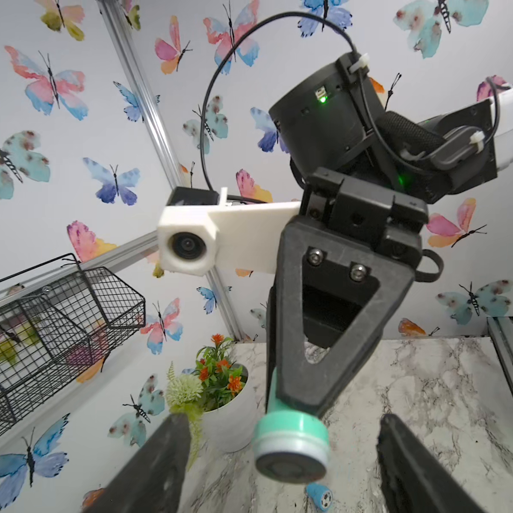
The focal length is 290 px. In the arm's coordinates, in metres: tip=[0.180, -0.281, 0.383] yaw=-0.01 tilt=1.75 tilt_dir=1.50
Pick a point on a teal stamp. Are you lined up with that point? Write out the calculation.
Teal stamp: pixel (290, 443)
Spot straight below the gripper: (278, 424)
Gap right in the picture ≈ 0.005 m
Gap up in the picture ≈ -0.015 m
Picture right, in the arm's axes = (cos(yaw), sin(yaw)) = (cos(-0.01), sin(-0.01)) = (1.000, -0.010)
Picture up, in the arm's axes = (-sin(yaw), cos(yaw)) = (0.010, 1.000)
Move = gap right × picture right + gap up × picture up = 0.005 × (1.000, -0.010) + (-0.015) × (0.010, 1.000) = (0.005, -0.015) m
New position = tip + move = (0.180, -0.281) + (0.005, -0.015) = (0.185, -0.296) m
Distance to move = √(0.005² + (-0.015)²) = 0.016 m
Lined up (within 0.02 m)? 0.016 < 0.02, so yes
